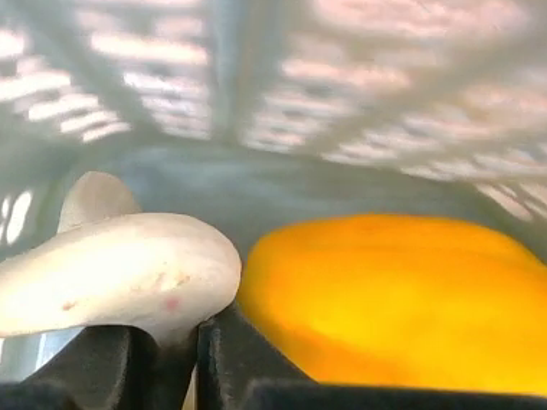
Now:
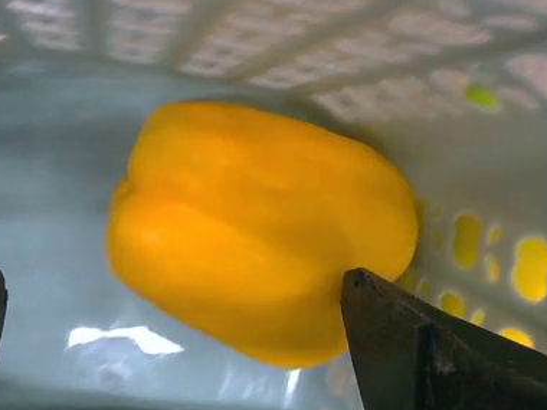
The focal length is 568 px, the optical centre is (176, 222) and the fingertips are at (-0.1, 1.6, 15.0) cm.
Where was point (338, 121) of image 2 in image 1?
[506, 218]
